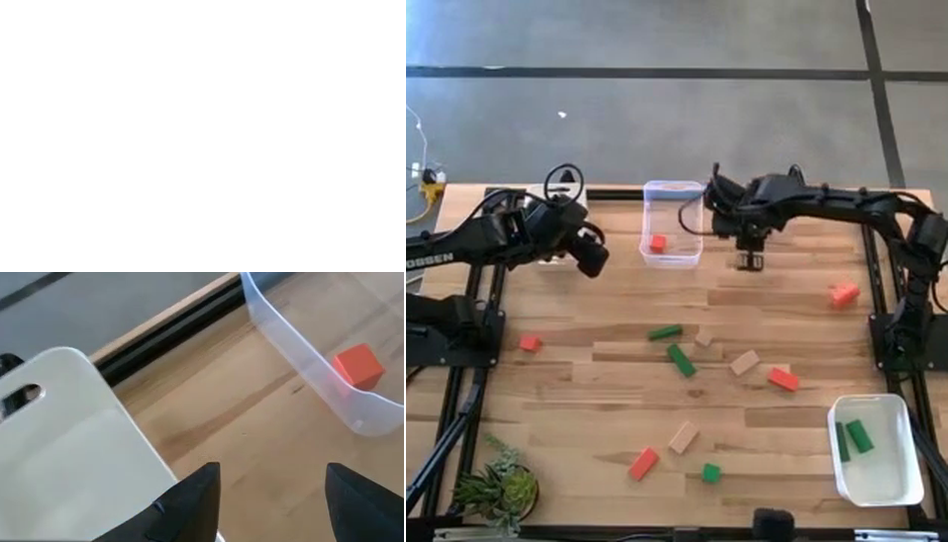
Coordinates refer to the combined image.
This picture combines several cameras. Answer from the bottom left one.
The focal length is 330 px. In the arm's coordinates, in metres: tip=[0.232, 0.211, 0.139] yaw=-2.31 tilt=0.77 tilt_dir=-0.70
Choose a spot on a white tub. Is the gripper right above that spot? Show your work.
White tub: at (34, 470)
Going straight down, the gripper lands at: (272, 530)
Error right in the picture ≈ -0.196 m
Error up in the picture ≈ 0.047 m
Picture right, in the arm's axes = (cos(yaw), sin(yaw)) = (cos(-2.31), sin(-2.31)) = (-0.674, -0.739)
Picture up, in the arm's axes = (-sin(yaw), cos(yaw)) = (0.739, -0.674)
Move = error right × picture right + error up × picture up = -0.196 × (-0.674, -0.739) + 0.047 × (0.739, -0.674) = (0.167, 0.113) m
Goal = tip + move = (0.232, 0.211) + (0.167, 0.113) = (0.399, 0.324) m
Length of the move = √(0.167² + 0.113²) = 0.202 m
Lined up (within 0.02 m)? 0.202 ≥ 0.02, so no
